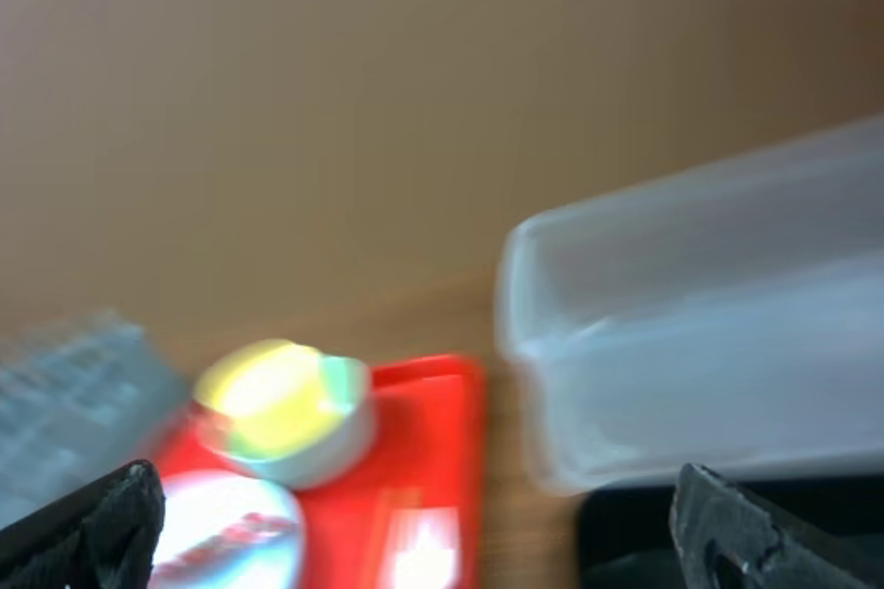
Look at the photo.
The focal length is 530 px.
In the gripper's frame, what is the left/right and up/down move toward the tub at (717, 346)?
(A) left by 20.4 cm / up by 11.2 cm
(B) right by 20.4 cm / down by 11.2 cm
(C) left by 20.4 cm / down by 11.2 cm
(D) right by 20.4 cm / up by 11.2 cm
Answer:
B
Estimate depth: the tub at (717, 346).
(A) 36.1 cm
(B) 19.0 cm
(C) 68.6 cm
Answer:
A
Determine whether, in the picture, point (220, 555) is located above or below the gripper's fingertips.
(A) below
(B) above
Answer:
A
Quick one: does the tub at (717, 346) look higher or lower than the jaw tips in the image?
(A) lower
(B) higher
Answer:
B
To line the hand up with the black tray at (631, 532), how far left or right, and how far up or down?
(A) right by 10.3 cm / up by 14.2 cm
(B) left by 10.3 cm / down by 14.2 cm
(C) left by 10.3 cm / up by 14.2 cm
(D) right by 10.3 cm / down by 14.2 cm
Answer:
D
